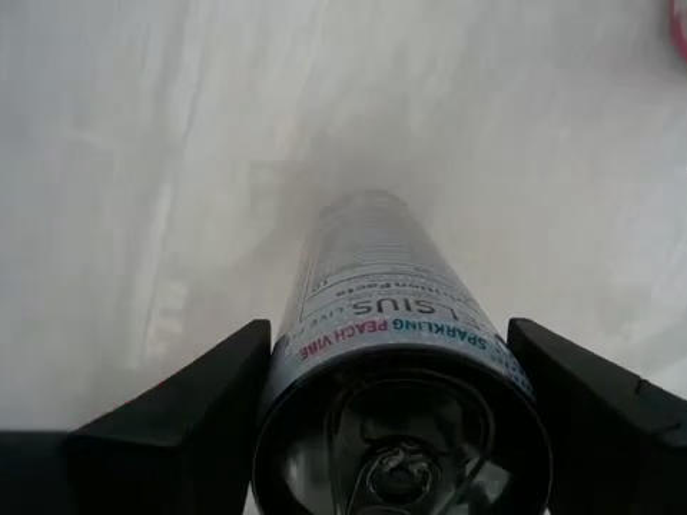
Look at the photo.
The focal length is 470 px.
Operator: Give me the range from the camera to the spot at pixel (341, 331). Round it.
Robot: About 8cm.
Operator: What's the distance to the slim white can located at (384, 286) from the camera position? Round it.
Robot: About 9cm.
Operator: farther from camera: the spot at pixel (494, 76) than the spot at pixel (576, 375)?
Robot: Yes.
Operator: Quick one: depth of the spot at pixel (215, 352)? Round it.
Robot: About 9cm.
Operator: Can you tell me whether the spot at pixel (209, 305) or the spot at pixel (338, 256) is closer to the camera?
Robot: The spot at pixel (338, 256).
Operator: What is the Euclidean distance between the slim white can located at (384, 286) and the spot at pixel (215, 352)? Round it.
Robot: About 3cm.
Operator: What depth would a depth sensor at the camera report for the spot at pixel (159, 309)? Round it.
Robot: About 25cm.
